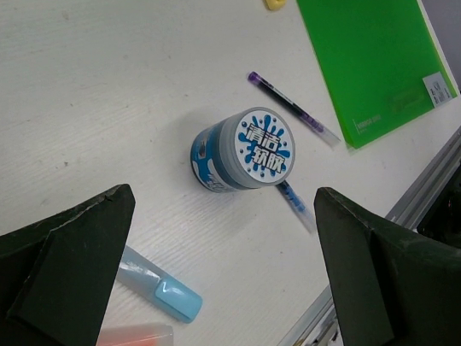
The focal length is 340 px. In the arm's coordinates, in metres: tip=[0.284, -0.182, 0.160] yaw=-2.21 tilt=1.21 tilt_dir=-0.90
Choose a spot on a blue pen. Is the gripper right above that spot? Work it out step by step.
Blue pen: pixel (298, 206)
Spot straight below the gripper: (128, 214)
Gap right in the picture: about 0.178 m
Gap up in the picture: about 0.015 m
Picture right, in the arm's axes = (cos(yaw), sin(yaw)) = (cos(-2.21), sin(-2.21)) = (-0.597, -0.803)
Picture up, in the arm's axes = (-sin(yaw), cos(yaw)) = (0.803, -0.597)
Move = gap right * picture right + gap up * picture up = 0.178 * (-0.597, -0.803) + 0.015 * (0.803, -0.597) = (-0.094, -0.152) m
Target = tip + move = (0.284, -0.182) + (-0.094, -0.152) = (0.190, -0.334) m
Distance to move = sqrt((-0.094)^2 + (-0.152)^2) = 0.179 m
Lined up (within 0.02 m)? 0.179 >= 0.02, so no
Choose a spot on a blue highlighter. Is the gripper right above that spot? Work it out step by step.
Blue highlighter: pixel (139, 272)
Spot straight below the gripper: (128, 214)
Gap right in the picture: about 0.009 m
Gap up in the picture: about -0.044 m
Picture right, in the arm's axes = (cos(yaw), sin(yaw)) = (cos(-2.21), sin(-2.21)) = (-0.597, -0.803)
Picture up, in the arm's axes = (-sin(yaw), cos(yaw)) = (0.803, -0.597)
Move = gap right * picture right + gap up * picture up = 0.009 * (-0.597, -0.803) + (-0.044) * (0.803, -0.597) = (-0.041, 0.019) m
Target = tip + move = (0.284, -0.182) + (-0.041, 0.019) = (0.243, -0.163) m
Distance to move = sqrt((-0.041)^2 + 0.019^2) = 0.045 m
Lined up (within 0.02 m)? 0.045 >= 0.02, so no
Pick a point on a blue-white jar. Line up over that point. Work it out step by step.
Blue-white jar: pixel (247, 152)
Spot straight below the gripper: (128, 214)
Gap right in the picture: about 0.065 m
Gap up in the picture: about 0.045 m
Picture right, in the arm's axes = (cos(yaw), sin(yaw)) = (cos(-2.21), sin(-2.21)) = (-0.597, -0.803)
Picture up, in the arm's axes = (-sin(yaw), cos(yaw)) = (0.803, -0.597)
Move = gap right * picture right + gap up * picture up = 0.065 * (-0.597, -0.803) + 0.045 * (0.803, -0.597) = (-0.003, -0.079) m
Target = tip + move = (0.284, -0.182) + (-0.003, -0.079) = (0.281, -0.261) m
Distance to move = sqrt((-0.003)^2 + (-0.079)^2) = 0.079 m
Lined up before moving (within 0.02 m)? 0.079 >= 0.02, so no
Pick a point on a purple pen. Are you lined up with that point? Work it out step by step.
Purple pen: pixel (330, 139)
Spot straight below the gripper: (128, 214)
Gap right in the picture: about 0.237 m
Gap up in the picture: about 0.100 m
Picture right, in the arm's axes = (cos(yaw), sin(yaw)) = (cos(-2.21), sin(-2.21)) = (-0.597, -0.803)
Picture up, in the arm's axes = (-sin(yaw), cos(yaw)) = (0.803, -0.597)
Move = gap right * picture right + gap up * picture up = 0.237 * (-0.597, -0.803) + 0.100 * (0.803, -0.597) = (-0.061, -0.250) m
Target = tip + move = (0.284, -0.182) + (-0.061, -0.250) = (0.223, -0.432) m
Distance to move = sqrt((-0.061)^2 + (-0.250)^2) = 0.257 m
Lined up (within 0.02 m)? 0.257 >= 0.02, so no
